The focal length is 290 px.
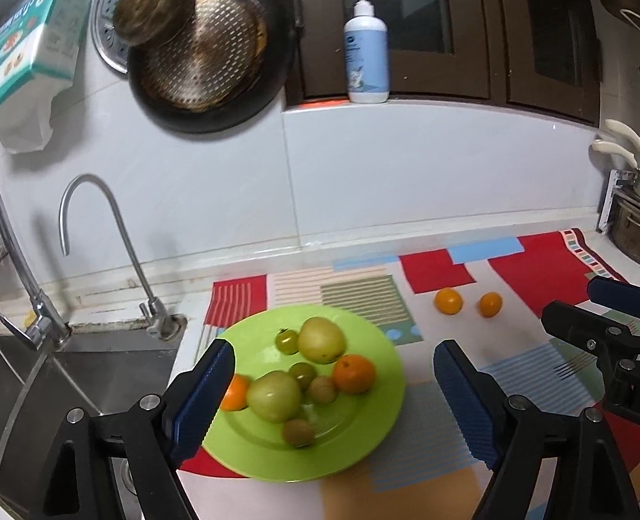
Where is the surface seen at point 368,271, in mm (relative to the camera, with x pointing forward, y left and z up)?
(438, -73, -18)

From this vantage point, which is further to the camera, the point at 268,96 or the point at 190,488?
the point at 268,96

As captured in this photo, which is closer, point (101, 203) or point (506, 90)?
point (101, 203)

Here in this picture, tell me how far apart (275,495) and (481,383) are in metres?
0.207

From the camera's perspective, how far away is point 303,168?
1.299ft

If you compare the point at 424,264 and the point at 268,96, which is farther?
the point at 424,264

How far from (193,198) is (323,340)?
11.04 inches

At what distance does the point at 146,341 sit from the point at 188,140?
11.89 inches

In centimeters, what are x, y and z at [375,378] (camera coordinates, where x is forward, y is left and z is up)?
(26.7, -5.3, -11.5)

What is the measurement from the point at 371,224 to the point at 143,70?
399 mm

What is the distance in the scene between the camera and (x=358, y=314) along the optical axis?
371 mm

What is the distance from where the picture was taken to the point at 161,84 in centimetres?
27.3

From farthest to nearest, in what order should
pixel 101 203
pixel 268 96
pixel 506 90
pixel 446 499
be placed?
pixel 506 90
pixel 101 203
pixel 268 96
pixel 446 499

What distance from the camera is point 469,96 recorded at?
414 millimetres

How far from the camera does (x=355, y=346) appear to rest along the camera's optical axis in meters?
0.309

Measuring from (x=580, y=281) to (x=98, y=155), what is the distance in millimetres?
806

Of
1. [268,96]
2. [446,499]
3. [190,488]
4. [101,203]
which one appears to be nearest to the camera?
[446,499]

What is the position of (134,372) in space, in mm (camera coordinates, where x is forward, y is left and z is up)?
(336, 267, -159)

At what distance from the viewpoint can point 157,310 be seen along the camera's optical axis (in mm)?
371

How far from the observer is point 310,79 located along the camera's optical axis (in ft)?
1.281

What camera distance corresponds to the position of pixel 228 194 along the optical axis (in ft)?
1.323

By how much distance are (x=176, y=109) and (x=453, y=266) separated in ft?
1.494

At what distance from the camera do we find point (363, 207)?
435mm
